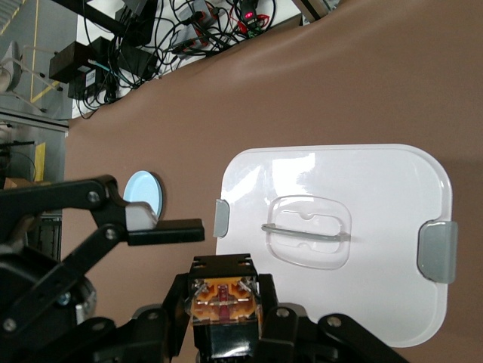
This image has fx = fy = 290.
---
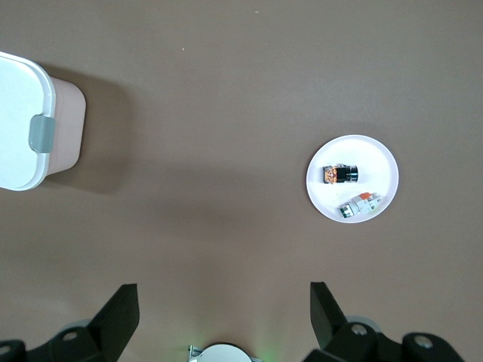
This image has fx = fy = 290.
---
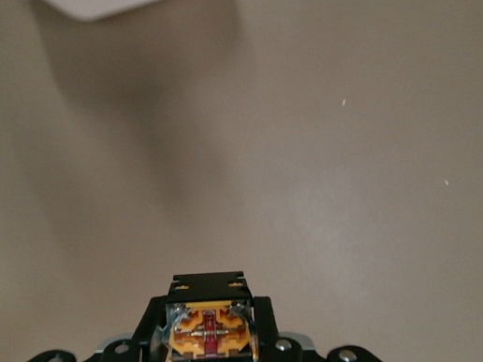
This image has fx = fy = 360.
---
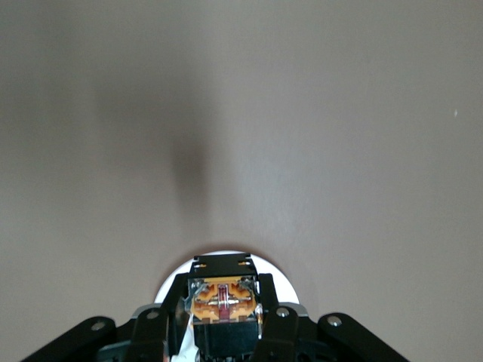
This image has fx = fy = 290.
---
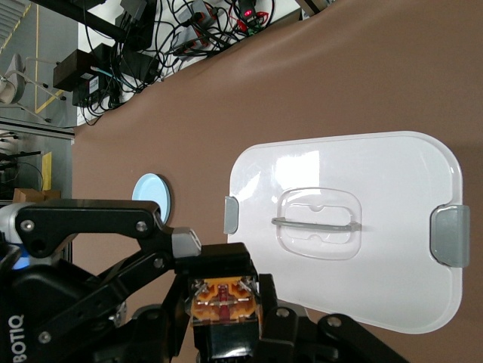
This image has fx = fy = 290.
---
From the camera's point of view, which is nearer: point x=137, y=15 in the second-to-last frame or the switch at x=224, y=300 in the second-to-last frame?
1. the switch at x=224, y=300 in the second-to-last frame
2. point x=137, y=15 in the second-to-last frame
1
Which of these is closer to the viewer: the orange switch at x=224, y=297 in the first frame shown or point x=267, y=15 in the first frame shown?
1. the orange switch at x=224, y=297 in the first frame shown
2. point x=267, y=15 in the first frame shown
1
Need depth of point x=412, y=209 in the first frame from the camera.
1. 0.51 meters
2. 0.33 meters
2
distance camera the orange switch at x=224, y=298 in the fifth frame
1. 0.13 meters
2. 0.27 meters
1
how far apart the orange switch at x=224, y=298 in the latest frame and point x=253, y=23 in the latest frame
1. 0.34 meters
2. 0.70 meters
2
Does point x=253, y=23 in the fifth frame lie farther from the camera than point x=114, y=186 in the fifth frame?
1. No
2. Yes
1
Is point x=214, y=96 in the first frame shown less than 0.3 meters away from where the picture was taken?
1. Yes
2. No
2
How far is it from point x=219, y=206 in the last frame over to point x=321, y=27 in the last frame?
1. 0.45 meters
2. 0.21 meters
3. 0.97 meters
1
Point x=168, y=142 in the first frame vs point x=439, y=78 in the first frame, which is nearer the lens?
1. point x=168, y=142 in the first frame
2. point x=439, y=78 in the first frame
2
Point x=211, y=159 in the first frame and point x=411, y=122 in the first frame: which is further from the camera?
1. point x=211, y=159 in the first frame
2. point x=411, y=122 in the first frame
1
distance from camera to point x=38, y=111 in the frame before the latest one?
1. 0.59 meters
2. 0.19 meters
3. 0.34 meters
3
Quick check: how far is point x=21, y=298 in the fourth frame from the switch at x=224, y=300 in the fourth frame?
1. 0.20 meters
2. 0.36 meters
2
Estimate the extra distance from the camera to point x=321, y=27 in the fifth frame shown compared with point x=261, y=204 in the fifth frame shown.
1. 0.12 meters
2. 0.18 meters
1
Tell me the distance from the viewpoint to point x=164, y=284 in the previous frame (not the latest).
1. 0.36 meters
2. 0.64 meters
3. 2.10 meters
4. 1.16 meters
1
